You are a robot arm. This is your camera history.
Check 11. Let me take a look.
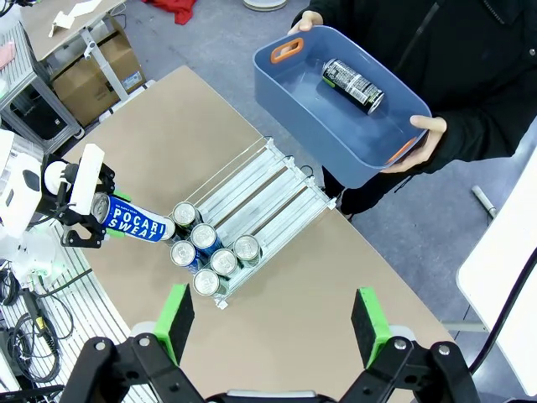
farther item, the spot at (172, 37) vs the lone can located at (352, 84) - The spot at (172, 37)
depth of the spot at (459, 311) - 153.3cm
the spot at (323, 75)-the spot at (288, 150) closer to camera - The spot at (323, 75)
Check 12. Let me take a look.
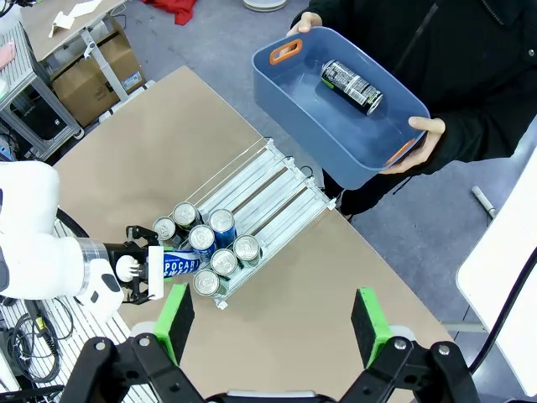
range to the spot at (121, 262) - 39.8cm
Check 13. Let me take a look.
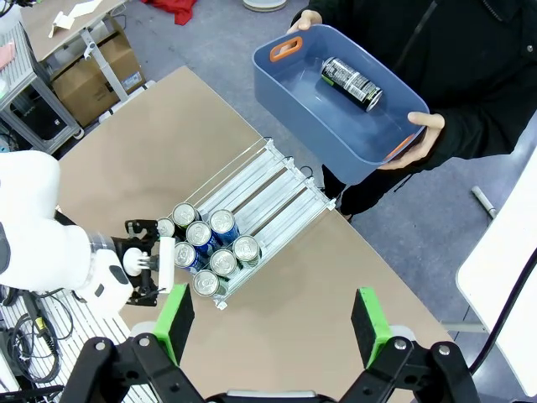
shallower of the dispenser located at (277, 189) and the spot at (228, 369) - The spot at (228, 369)
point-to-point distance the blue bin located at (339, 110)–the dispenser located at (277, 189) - 27.8cm
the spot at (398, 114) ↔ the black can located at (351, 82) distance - 11.3cm
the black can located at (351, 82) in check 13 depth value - 51.6cm
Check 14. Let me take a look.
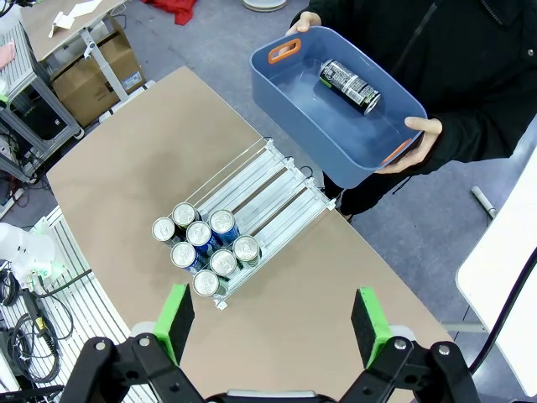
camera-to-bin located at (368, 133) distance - 52.8cm
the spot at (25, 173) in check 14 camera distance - 157.9cm
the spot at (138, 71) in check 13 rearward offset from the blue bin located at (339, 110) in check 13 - 126.5cm
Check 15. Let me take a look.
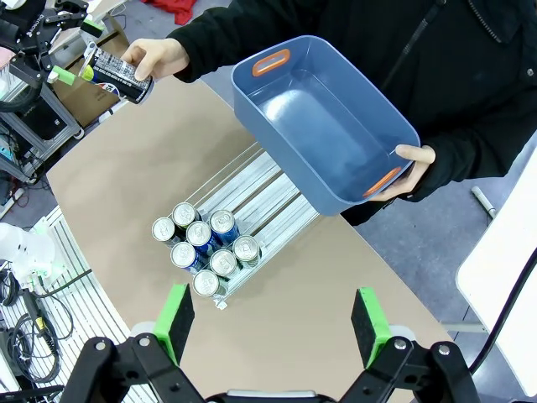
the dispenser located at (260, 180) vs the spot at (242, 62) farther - The dispenser located at (260, 180)
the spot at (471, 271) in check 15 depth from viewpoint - 70.5cm
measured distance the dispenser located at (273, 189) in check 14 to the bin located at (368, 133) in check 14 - 30.8cm
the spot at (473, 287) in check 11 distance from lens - 68.8cm
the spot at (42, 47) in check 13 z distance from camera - 109.8cm
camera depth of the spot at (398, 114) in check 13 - 53.2cm
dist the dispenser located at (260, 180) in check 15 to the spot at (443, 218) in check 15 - 149.1cm
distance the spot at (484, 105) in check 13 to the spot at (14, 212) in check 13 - 78.8cm
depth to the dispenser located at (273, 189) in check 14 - 76.7cm
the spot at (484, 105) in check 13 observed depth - 47.3cm
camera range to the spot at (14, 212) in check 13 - 25.7cm
